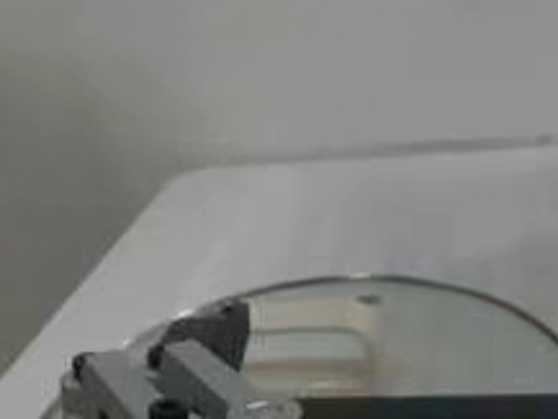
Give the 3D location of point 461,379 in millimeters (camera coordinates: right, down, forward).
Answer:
(95, 87, 437)

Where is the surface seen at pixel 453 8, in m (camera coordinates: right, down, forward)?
(0.144, -0.165, 0.674)

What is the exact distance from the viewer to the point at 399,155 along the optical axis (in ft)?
2.391

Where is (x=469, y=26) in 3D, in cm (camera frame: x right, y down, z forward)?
(15.8, -15.1, 67.8)

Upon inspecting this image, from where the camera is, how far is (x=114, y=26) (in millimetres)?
751

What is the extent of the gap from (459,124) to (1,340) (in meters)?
0.526

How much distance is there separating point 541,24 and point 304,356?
0.385 metres

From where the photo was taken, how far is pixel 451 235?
58.6cm

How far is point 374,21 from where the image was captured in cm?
69.5

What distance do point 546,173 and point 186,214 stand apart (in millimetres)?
287

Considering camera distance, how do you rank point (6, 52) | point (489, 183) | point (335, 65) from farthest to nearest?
1. point (6, 52)
2. point (335, 65)
3. point (489, 183)

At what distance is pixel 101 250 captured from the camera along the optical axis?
0.851 meters

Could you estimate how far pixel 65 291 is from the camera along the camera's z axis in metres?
0.880

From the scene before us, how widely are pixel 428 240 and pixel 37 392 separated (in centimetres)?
26.3

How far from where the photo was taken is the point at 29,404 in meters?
0.494

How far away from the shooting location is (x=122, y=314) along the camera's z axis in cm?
56.6

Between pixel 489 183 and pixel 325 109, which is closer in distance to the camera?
pixel 489 183

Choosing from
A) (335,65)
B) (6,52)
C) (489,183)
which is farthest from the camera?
(6,52)

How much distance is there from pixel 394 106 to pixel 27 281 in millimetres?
416

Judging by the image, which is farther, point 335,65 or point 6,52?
point 6,52

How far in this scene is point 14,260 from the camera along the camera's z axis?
87.9 cm

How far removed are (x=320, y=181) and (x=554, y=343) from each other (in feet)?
0.985
